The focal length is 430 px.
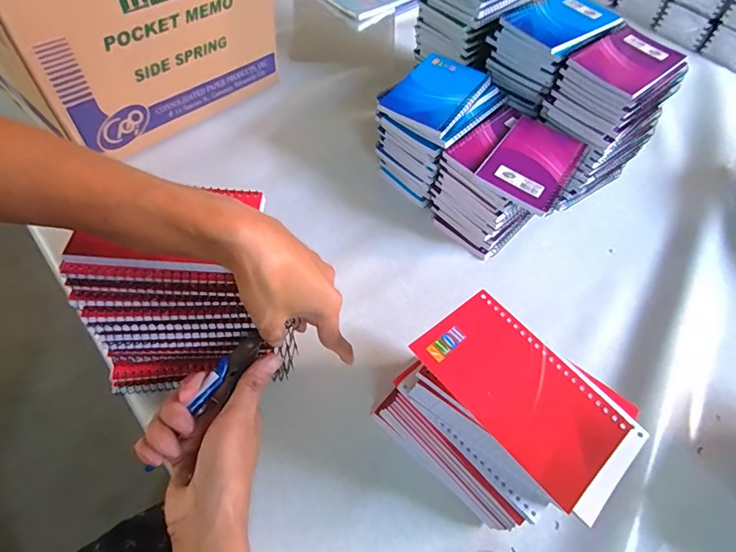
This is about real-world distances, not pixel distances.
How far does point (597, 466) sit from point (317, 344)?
0.259m

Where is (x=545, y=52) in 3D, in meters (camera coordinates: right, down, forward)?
(0.201, -0.254, 0.493)

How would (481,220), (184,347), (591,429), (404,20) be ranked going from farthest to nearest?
1. (404,20)
2. (481,220)
3. (184,347)
4. (591,429)

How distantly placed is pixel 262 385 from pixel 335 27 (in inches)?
27.68

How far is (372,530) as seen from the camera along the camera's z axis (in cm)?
35.6

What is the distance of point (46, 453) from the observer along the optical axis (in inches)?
45.23

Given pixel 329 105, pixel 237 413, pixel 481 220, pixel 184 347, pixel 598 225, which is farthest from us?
pixel 329 105

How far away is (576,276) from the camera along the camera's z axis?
1.728 ft

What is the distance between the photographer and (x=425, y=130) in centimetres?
46.9

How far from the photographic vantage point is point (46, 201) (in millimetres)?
218

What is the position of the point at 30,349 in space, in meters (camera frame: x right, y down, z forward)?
(-0.998, 0.217, 1.284)

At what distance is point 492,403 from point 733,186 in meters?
0.605

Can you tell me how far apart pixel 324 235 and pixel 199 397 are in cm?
25.4

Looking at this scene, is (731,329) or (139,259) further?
(731,329)

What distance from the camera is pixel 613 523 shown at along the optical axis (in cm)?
36.9

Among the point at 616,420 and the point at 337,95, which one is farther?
the point at 337,95

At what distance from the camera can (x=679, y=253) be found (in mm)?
556

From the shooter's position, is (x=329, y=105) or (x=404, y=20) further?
(x=404, y=20)

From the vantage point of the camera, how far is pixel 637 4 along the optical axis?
913 millimetres

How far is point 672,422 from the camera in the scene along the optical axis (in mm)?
423

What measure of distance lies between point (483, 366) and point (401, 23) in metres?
0.758

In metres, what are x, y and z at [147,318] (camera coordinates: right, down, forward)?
(-0.170, 0.033, 0.334)
